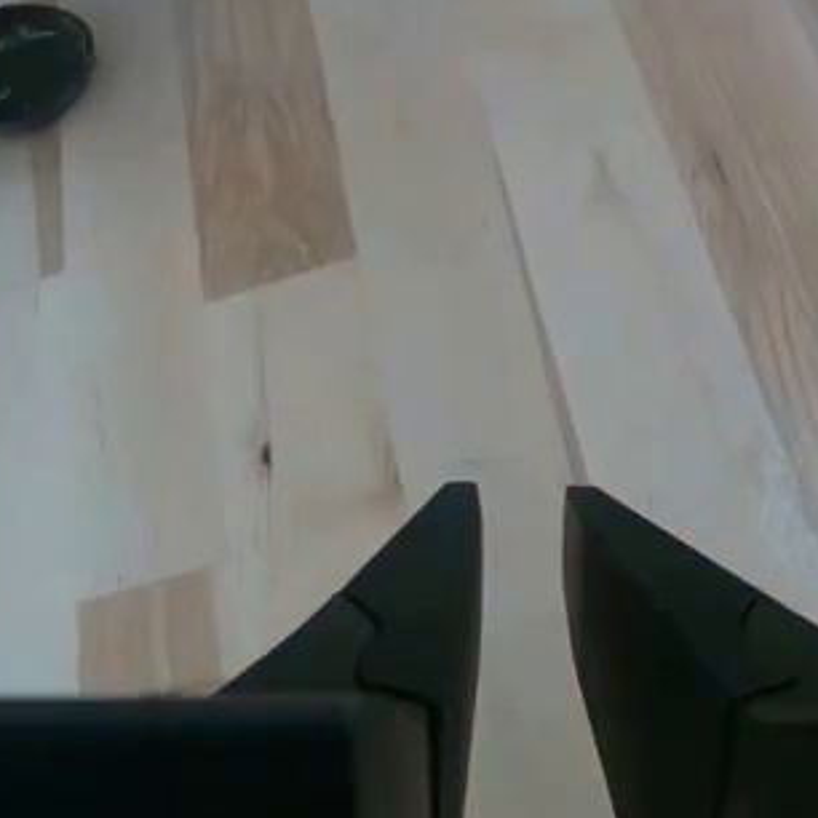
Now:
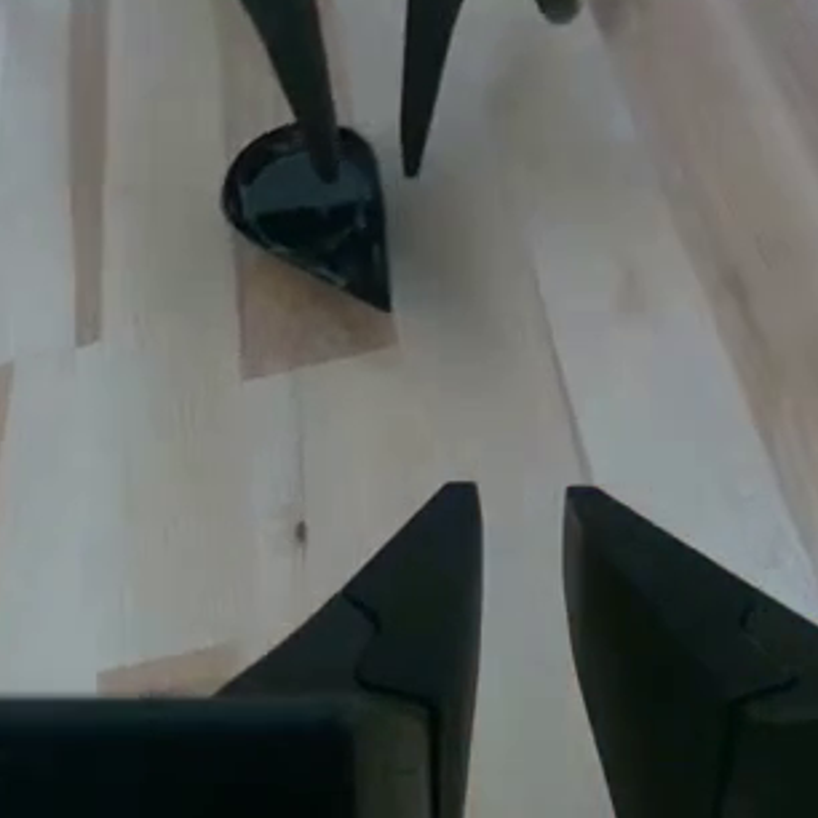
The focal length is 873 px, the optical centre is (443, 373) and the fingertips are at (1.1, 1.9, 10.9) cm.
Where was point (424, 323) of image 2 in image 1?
[384, 234]
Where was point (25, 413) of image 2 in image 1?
out of view
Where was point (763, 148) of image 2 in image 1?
[748, 6]
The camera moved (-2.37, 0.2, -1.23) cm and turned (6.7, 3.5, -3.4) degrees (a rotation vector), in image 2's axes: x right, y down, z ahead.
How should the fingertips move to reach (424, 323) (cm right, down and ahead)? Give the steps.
Match in image 1: (384, 234)
Lens distortion: small
With the camera's turn undone = (384, 234) rotated by (-6.7, -3.5, 3.4) degrees = (336, 332)
Disparity in x = 336 - 424 = -88 px
Pixels from centre = 336 - 443 = -107 px
Depth = (focal length · move right - pixels from centre · move ahead) / disparity = (873 · (-2.37) - (-107) · (-1.23)) / (-88) = (-2069.01 - 131.61) / (-88) = -2200.62 / (-88) = 25.0 cm
Right of the camera = (x - centre x) · depth / focal length = (424 - 443) · 25.0 / 873 = -0.5 cm
Down from the camera = (y - centre y) · depth / focal length = (323 - 373) · 25.0 / 873 = -1.4 cm
Offset = (right, down, depth) - fingertips = (-0.5, -1.4, 25.0) - (1.1, 1.9, 10.9) = (-1.6, -3.3, 14.1) cm
If I closed now, would that point be between the fingertips? no
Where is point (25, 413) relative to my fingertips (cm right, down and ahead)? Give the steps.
Match in image 1: out of view, so can't triangulate
Estimated depth ≈ 26.4 cm
Right of the camera ≈ -12.8 cm
Down from the camera ≈ 1.2 cm
Offset = (right, down, depth) - fingertips = (-12.8, 1.2, 26.4) - (1.1, 1.9, 10.9) = (-13.9, -0.7, 15.5) cm
If I closed now, would that point be between the fingertips? no
